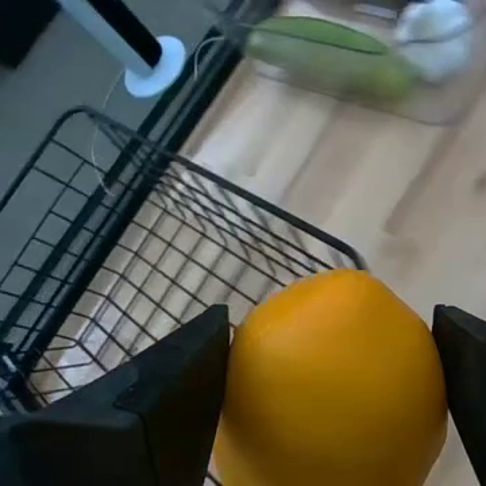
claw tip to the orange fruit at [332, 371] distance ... 2.4 centimetres
